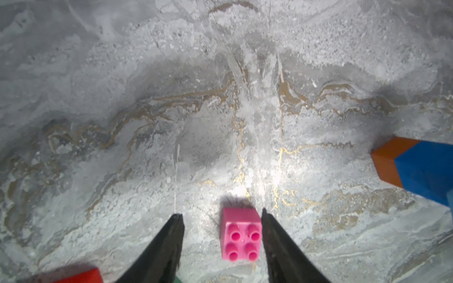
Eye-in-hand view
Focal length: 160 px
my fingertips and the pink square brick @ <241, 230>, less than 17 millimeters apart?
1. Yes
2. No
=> 2. No
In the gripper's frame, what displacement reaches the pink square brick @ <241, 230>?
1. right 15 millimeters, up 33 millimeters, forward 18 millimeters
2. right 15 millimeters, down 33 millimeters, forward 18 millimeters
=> 2. right 15 millimeters, down 33 millimeters, forward 18 millimeters
